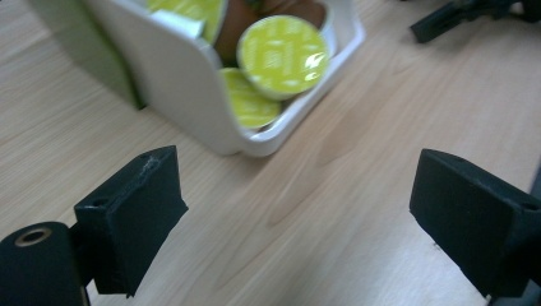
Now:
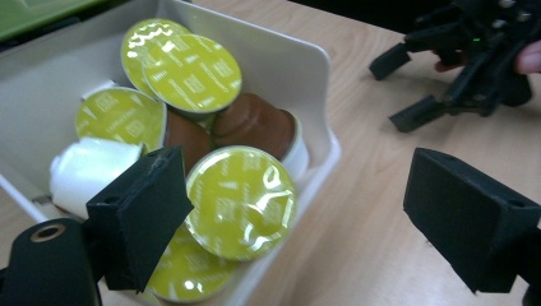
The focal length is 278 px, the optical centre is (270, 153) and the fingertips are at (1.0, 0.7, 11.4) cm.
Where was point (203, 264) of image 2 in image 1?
[254, 108]
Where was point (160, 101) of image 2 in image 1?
out of view
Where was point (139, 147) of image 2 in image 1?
[202, 22]
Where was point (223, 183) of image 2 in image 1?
[272, 40]
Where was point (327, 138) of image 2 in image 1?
[352, 26]
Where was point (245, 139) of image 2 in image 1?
[287, 14]
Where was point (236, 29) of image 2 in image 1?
out of view
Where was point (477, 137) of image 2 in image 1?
[492, 47]
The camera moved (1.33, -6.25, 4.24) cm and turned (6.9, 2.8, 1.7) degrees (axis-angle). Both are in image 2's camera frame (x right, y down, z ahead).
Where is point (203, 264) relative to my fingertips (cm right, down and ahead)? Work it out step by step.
Same point in image 1: (254, 108)
Lens distortion: small
With the camera's turn undone = (254, 108) rotated by (-6.9, -2.8, -1.7) degrees = (240, 142)
Shift in y = 142 - 264 = -122 px
Pixels from centre = 142 - 153 = -11 px
Depth = (focal length · move down - pixels from centre · move ahead) / shift = (278 · (-6.25) - (-11) · 4.24) / (-122) = (-1737.5 - (-46.64)) / (-122) = -1690.86 / (-122) = 13.9 cm
Right of the camera = (x - centre x) · depth / focal length = (203 - 270) · 13.9 / 278 = -3.4 cm
Down from the camera = (y - centre y) · depth / focal length = (264 - 153) · 13.9 / 278 = 5.6 cm
From the fingertips = (right, down, depth) - fingertips = (-3.4, 5.6, 13.9) - (1.0, 0.7, 11.4) = (-4.4, 4.9, 2.5) cm
Is that point where the fingertips would close? no
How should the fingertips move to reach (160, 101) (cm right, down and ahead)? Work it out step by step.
Same point in image 1: out of view, so can't triangulate
Depth by eye ≈ 15.0 cm
Right of the camera = (x - centre x) · depth / focal length = (160 - 270) · 15.0 / 278 = -5.9 cm
Down from the camera = (y - centre y) · depth / focal length = (101 - 153) · 15.0 / 278 = -2.8 cm
From the fingertips = (right, down, depth) - fingertips = (-5.9, -2.8, 15.0) - (1.0, 0.7, 11.4) = (-6.9, -3.5, 3.6) cm
Is that point where the fingertips would close? no
